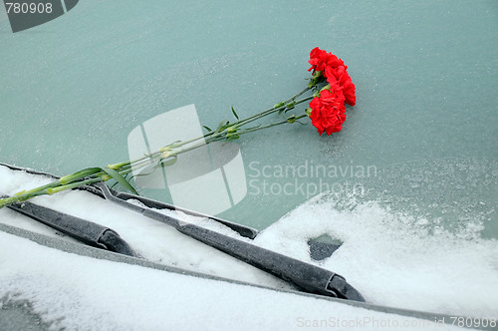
Q1. Estimate the camera's range to the green leaf at (120, 179). Give it in cm. Tell me briefly.
A1. Looks like 113.0 cm.

Q2. Does the green leaf at (120, 179) have a width larger than 2.4 cm?
A2. no

Q3. Determine the physical width of the black rubber wiper at (244, 248). Give it in cm. Tell me briefly.
A3. Around 4.0 cm across.

